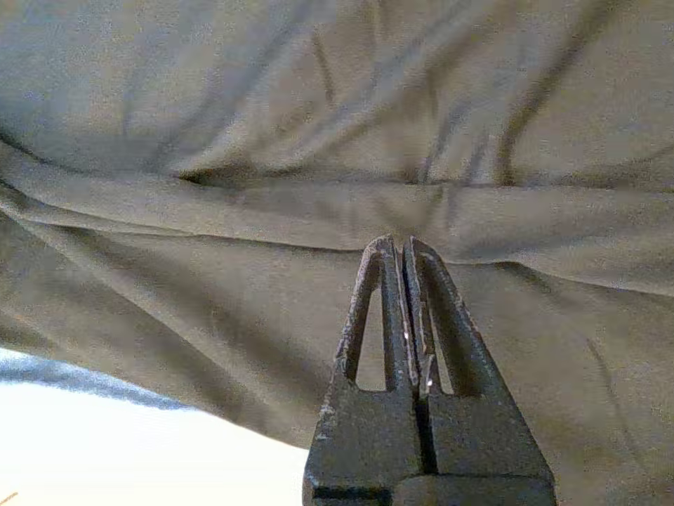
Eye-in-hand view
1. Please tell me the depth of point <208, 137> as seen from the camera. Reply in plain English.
Roughly 179 mm from the viewpoint.
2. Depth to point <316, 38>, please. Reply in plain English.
That's 153 mm.
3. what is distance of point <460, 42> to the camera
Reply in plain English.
The depth is 145 mm.
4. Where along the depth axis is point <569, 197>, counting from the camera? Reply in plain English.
Its depth is about 140 mm.
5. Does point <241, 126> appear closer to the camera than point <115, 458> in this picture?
yes
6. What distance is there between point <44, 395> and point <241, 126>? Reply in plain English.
Looks like 182 mm.
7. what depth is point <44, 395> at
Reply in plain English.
I'd say 240 mm.
